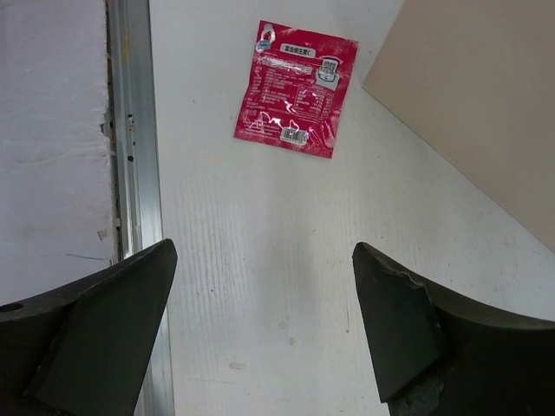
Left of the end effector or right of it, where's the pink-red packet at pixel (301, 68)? right
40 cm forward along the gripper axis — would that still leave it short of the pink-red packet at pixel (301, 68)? No.
